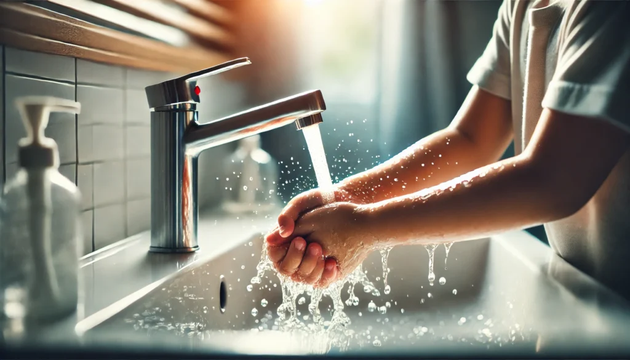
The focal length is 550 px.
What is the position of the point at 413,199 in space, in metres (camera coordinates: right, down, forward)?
(0.09, 0.02, 0.52)

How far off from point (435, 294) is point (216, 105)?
1.69 ft

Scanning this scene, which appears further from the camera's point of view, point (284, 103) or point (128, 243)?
point (128, 243)

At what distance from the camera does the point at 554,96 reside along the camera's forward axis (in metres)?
0.51

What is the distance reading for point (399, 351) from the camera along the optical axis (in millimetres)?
424

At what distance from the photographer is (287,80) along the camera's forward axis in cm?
105

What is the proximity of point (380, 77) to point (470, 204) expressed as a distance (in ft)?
1.92

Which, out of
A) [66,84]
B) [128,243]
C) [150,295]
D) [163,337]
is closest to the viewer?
[163,337]

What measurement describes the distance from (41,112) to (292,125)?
547mm

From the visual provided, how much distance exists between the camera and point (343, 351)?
1.38ft

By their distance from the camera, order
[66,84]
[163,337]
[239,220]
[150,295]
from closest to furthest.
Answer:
1. [163,337]
2. [150,295]
3. [66,84]
4. [239,220]

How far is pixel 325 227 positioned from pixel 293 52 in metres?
0.56

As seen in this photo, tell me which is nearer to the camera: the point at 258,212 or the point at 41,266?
the point at 41,266

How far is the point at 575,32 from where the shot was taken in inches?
20.4

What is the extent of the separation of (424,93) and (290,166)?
0.30m

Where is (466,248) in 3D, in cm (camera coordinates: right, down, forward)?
(24, 11, 88)

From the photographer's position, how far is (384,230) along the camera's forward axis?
524mm

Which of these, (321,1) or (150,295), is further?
(321,1)

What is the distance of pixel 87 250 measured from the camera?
0.75 meters

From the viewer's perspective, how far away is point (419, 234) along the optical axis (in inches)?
20.5

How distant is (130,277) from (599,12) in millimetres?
551

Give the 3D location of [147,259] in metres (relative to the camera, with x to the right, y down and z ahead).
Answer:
(-0.21, 0.10, 0.70)

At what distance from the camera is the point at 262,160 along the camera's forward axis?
1.10m
